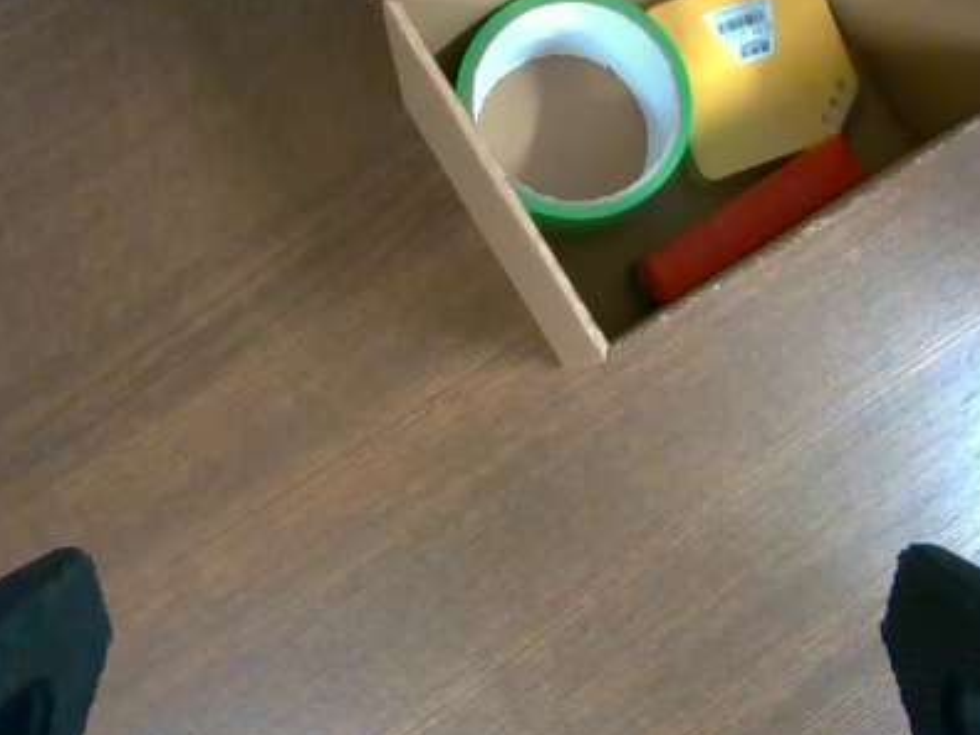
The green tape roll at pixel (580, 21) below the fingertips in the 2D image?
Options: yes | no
no
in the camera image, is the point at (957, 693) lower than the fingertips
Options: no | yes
yes
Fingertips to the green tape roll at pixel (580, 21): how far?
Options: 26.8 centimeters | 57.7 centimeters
26.8 centimeters
